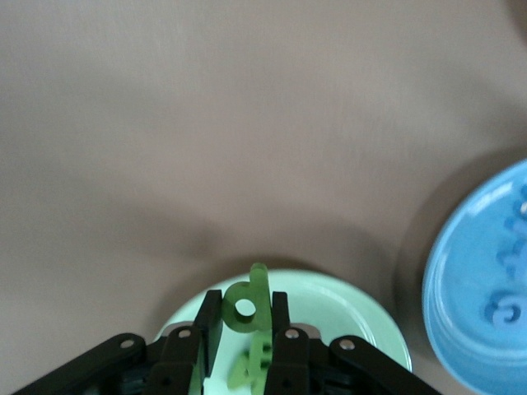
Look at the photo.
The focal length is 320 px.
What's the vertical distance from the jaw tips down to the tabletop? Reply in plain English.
The drop is 75 millimeters.
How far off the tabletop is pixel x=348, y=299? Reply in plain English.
It's 17 millimeters up.
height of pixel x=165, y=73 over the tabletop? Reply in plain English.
Its height is 0 millimeters.
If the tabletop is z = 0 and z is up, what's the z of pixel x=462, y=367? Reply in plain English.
It's 23 millimeters up.
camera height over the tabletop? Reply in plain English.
The camera is at 223 millimeters.
